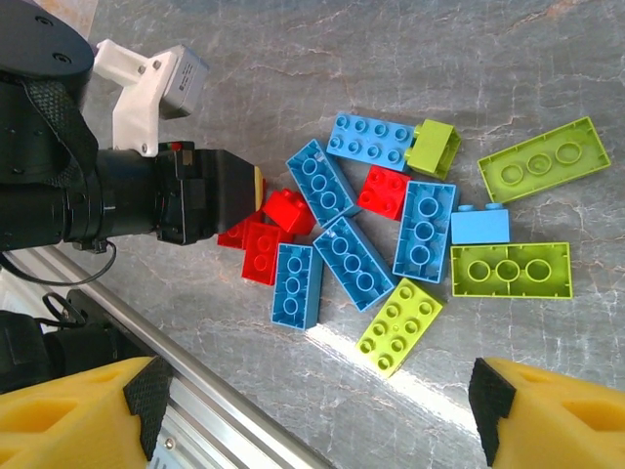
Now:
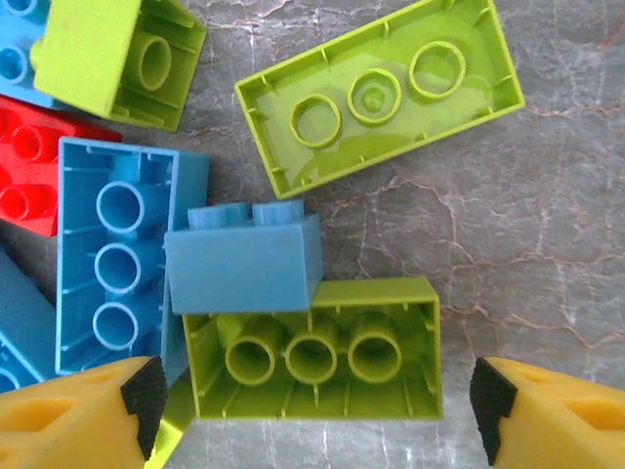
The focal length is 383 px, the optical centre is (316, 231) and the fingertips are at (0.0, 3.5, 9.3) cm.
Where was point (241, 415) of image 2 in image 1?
[473, 294]
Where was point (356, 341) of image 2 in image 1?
[529, 263]
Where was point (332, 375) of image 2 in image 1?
[517, 278]
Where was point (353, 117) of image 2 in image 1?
[528, 172]
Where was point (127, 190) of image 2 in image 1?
[431, 200]
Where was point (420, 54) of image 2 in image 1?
[560, 146]
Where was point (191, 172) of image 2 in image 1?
[456, 194]
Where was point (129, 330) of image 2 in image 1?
[425, 257]
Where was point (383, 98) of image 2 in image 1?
[543, 164]
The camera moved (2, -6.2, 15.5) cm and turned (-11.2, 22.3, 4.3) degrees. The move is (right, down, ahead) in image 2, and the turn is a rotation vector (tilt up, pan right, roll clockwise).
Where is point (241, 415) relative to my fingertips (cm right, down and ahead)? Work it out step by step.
Match in image 1: (473, 294)
Lens distortion: small
With the camera's turn undone = (473, 294) rotated by (11.2, -22.3, -4.3) degrees = (316, 210)
Shift in y = 210 - 415 = -205 px
Pixels from centre = 210 - 231 = -21 px
Depth = (focal length × move down - pixels from centre × move ahead) / shift = (383 × (-6.2) - (-21) × 15.5) / (-205) = (-2374.6 - (-325.5)) / (-205) = -2049.1 / (-205) = 10.0 cm
Right of the camera = (x - centre x) × depth / focal length = (241 - 316) × 10.0 / 383 = -2.0 cm
Down from the camera = (y - centre y) × depth / focal length = (415 - 231) × 10.0 / 383 = 4.8 cm
From the fingertips = (right, down, depth) - fingertips = (-2.0, 4.8, 10.0) - (0.0, 3.5, 9.3) = (-2.0, 1.3, 0.7) cm
Between the fingers? maybe
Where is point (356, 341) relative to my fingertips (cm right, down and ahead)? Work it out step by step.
Match in image 1: (529, 263)
Lens distortion: small
With the camera's turn undone = (529, 263) rotated by (11.2, -22.3, -4.3) degrees = (361, 179)
Shift in y = 179 - 341 = -162 px
Pixels from centre = 179 - 231 = -52 px
Depth = (focal length × move down - pixels from centre × move ahead) / shift = (383 × (-6.2) - (-52) × 15.5) / (-162) = (-2374.6 - (-806)) / (-162) = -1568.6 / (-162) = 9.7 cm
Right of the camera = (x - centre x) × depth / focal length = (356 - 316) × 9.7 / 383 = 1.0 cm
Down from the camera = (y - centre y) × depth / focal length = (341 - 231) × 9.7 / 383 = 2.8 cm
From the fingertips = (right, down, depth) - fingertips = (1.0, 2.8, 9.7) - (0.0, 3.5, 9.3) = (1.0, -0.7, 0.4) cm
Between the fingers? maybe
